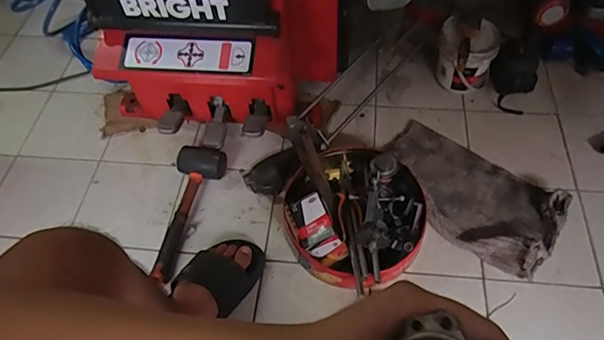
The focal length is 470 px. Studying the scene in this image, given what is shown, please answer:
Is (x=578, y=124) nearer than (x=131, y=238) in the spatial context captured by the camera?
No

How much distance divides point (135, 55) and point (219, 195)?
1.011ft

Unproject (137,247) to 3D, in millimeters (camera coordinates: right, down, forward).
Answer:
(-314, 147, 893)

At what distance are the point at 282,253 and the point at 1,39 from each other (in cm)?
99.7

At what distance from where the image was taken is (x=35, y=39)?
49.04 inches

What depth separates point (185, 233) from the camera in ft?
2.955

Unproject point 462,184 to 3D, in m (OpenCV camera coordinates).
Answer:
(0.320, 0.029, 0.937)

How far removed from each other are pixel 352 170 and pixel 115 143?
532 mm

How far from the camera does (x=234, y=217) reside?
0.930 meters

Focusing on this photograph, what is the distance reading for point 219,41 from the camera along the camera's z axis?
32.80 inches

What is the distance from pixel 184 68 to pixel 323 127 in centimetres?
34.6

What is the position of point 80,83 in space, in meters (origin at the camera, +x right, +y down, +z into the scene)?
(-0.544, -0.213, 1.151)

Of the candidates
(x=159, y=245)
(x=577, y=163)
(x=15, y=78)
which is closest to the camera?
(x=159, y=245)

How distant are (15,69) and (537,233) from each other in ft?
4.189

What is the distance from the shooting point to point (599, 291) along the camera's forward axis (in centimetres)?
81.5

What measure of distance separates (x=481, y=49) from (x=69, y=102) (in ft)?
3.115

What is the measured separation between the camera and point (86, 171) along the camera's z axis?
1.033m

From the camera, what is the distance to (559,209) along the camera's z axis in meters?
0.871

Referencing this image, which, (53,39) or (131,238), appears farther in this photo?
(53,39)

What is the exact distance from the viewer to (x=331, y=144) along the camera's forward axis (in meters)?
0.957

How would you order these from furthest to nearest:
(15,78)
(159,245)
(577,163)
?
1. (15,78)
2. (577,163)
3. (159,245)

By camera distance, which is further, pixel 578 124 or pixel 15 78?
pixel 15 78

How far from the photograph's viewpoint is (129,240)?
904mm
